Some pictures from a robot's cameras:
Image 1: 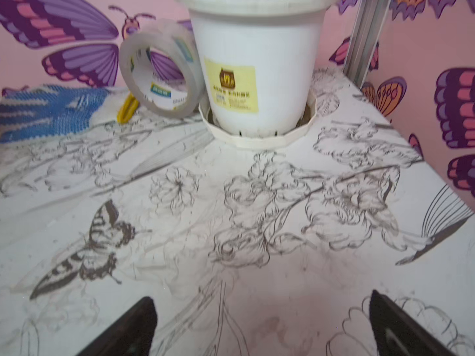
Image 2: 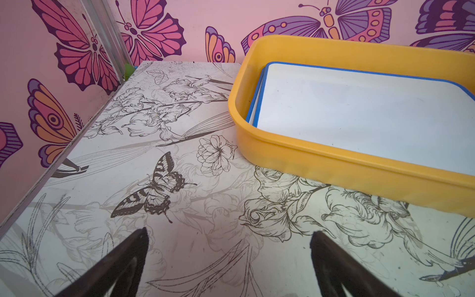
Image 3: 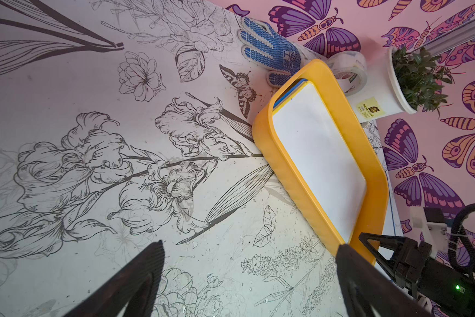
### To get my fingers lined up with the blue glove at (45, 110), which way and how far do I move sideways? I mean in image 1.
32.2cm left.

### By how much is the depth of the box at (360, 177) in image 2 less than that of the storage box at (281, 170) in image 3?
14.4cm.

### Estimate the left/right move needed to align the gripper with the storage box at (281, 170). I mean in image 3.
5.0cm right.

